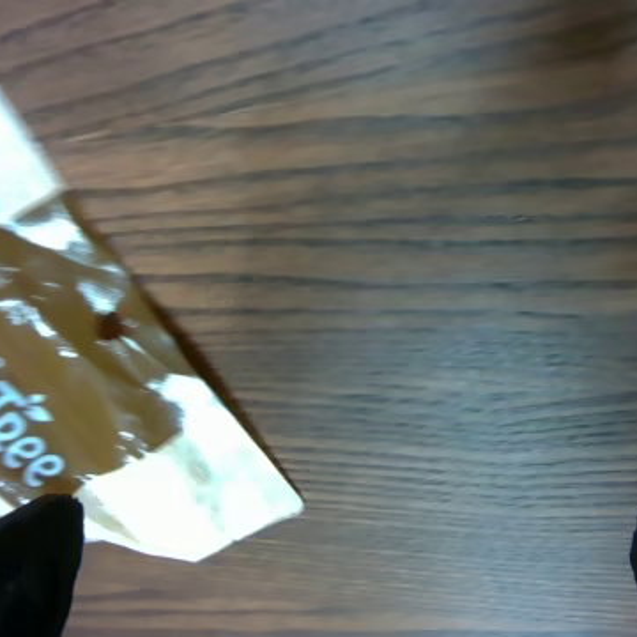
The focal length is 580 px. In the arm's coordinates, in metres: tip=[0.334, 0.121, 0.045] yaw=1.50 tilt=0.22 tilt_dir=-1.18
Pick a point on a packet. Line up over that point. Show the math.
Packet: pixel (2, 388)
Going straight down, the gripper lands at: (404, 353)
Offset right in the picture ≈ -0.112 m
Offset up in the picture ≈ -0.021 m
Picture right, in the arm's axes = (cos(yaw), sin(yaw)) = (cos(1.50), sin(1.50)) = (0.071, 0.997)
Picture up, in the arm's axes = (-sin(yaw), cos(yaw)) = (-0.997, 0.071)
Move = offset right × picture right + offset up × picture up = -0.112 × (0.071, 0.997) + (-0.021) × (-0.997, 0.071) = (0.013, -0.113) m
Goal = tip + move = (0.334, 0.121) + (0.013, -0.113) = (0.347, 0.008) m
Distance to move = √(0.013² + (-0.113)²) = 0.114 m
Lined up to begin with (within 0.02 m)? 0.114 ≥ 0.02, so no
